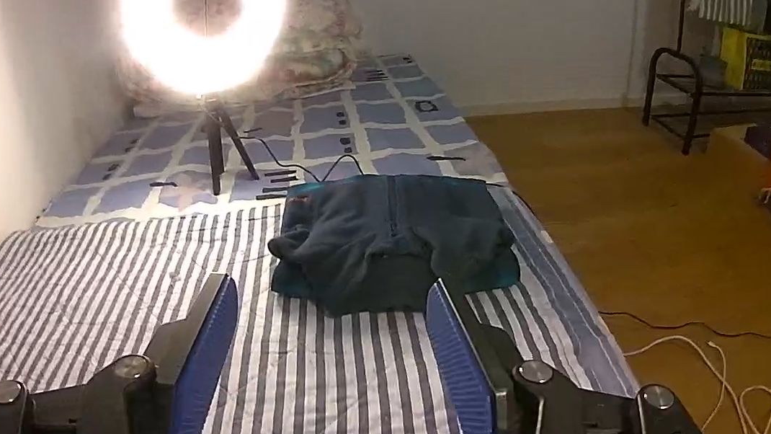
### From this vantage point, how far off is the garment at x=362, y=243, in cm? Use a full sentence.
The distance from the camera to the garment at x=362, y=243 is 54.1 cm.

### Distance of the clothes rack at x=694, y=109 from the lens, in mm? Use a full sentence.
The camera sees the clothes rack at x=694, y=109 at a depth of 1305 mm.

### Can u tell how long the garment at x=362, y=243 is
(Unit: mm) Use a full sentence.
The physical length of the garment at x=362, y=243 comes to roughly 308 mm.

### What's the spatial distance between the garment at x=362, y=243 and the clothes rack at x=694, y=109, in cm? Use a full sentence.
From the garment at x=362, y=243 to the clothes rack at x=694, y=109 it is 165.4 cm.

